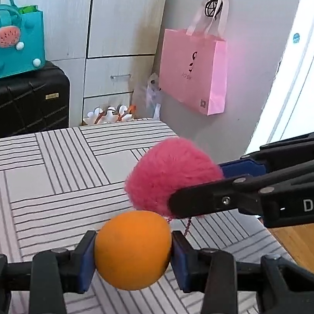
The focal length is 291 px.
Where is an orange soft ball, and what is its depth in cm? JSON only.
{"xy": [133, 250], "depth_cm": 12.8}
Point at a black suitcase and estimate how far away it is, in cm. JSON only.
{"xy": [19, 105], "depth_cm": 87.5}
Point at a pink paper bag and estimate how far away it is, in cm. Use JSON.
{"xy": [194, 69], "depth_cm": 97.2}
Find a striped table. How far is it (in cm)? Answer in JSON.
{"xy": [68, 164], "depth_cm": 38.4}
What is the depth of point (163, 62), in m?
1.097
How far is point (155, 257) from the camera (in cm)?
12.9
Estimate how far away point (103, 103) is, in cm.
133.8
